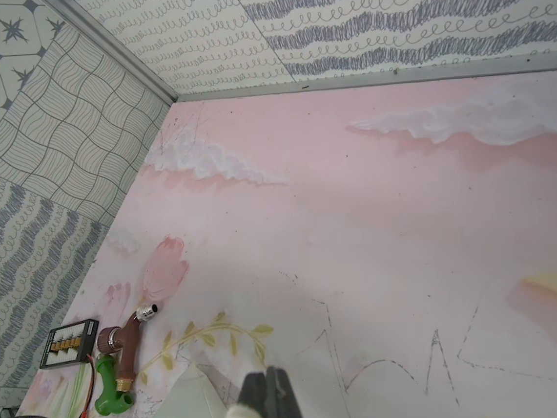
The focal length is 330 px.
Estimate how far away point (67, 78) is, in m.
0.683
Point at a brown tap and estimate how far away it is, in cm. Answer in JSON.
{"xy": [115, 338], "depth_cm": 51.1}
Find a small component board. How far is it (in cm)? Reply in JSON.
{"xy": [69, 346], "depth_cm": 59.8}
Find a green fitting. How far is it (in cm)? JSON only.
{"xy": [112, 403], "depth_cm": 46.8}
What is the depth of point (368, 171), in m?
0.404
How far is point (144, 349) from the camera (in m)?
0.505
